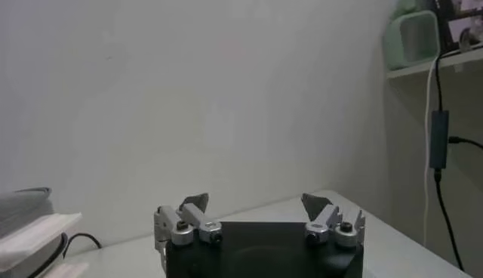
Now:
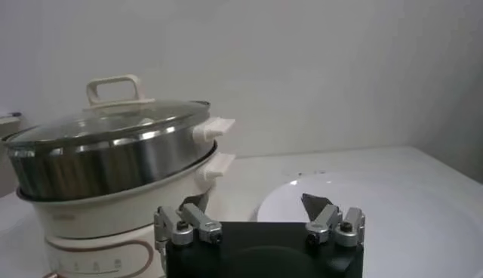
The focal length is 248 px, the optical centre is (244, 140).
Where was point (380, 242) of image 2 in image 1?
out of view
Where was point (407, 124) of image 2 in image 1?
[321, 168]
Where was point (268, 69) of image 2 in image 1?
[166, 128]
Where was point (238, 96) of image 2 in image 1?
[134, 162]
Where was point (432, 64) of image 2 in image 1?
[329, 108]
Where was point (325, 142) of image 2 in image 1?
[243, 200]
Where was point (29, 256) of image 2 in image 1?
out of view
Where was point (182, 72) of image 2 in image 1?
[60, 143]
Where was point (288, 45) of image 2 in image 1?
[185, 101]
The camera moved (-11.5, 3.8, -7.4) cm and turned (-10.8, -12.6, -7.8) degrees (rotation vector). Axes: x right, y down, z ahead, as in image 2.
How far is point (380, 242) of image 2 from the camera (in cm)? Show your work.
In image 1: out of view, so can't triangulate
Estimated depth ≈ 36.5 cm
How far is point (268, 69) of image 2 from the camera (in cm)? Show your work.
In image 1: (166, 128)
Lens distortion: small
With the camera's turn undone = (166, 128) rotated by (10.8, 12.6, 7.8) degrees = (227, 75)
Parallax in x = 227 - 268 = -41 px
Pixels from centre = 227 - 244 = -17 px
Depth = (focal length · move right - pixels from centre · move ahead) / parallax = (248 · (-11.5) - (-17) · (-7.4)) / (-41) = (-2852 - 125.8) / (-41) = -2977.8 / (-41) = 72.6 cm
